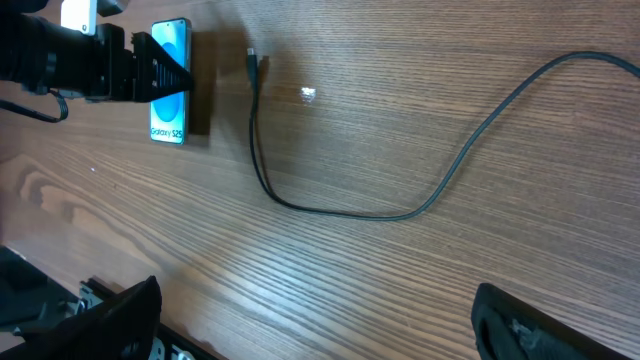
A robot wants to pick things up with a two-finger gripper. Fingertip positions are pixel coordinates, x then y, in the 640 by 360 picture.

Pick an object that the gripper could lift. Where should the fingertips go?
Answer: [[244, 69], [267, 68]]

